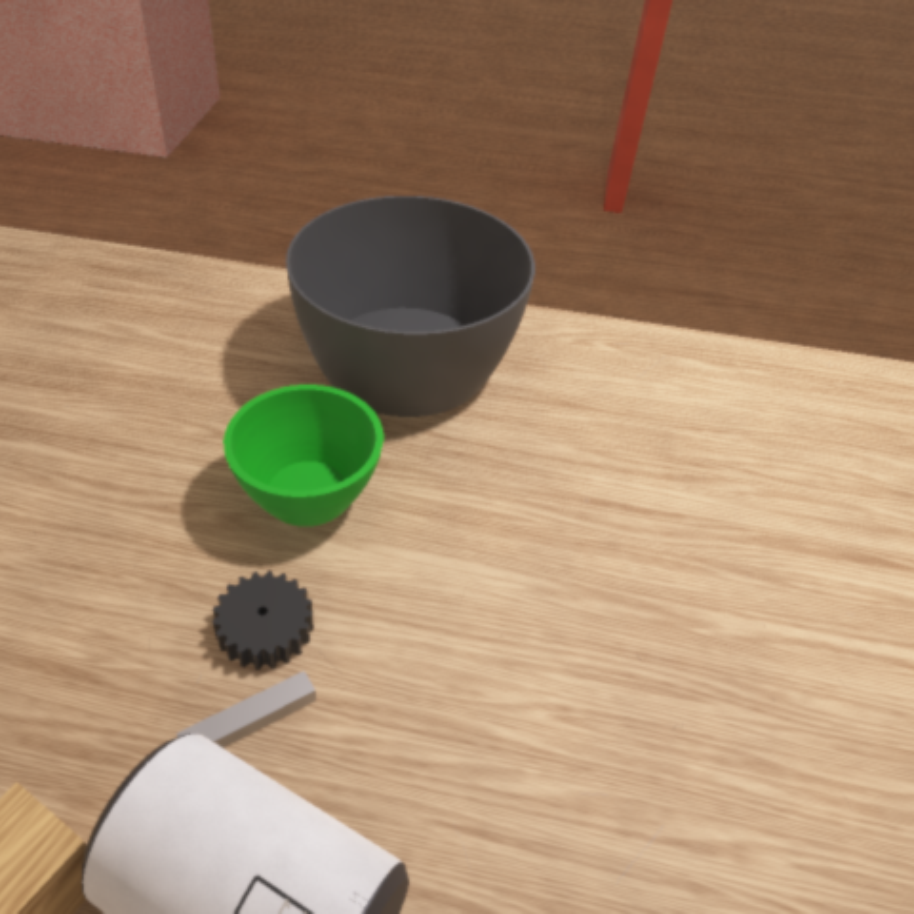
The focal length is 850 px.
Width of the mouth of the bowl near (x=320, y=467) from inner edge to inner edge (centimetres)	8.4
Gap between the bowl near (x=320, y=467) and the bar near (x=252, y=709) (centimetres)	9.0
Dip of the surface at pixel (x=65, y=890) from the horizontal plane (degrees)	90
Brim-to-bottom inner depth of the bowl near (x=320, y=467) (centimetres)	4.6
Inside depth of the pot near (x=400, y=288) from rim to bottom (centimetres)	8.4
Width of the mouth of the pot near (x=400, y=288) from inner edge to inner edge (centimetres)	15.9
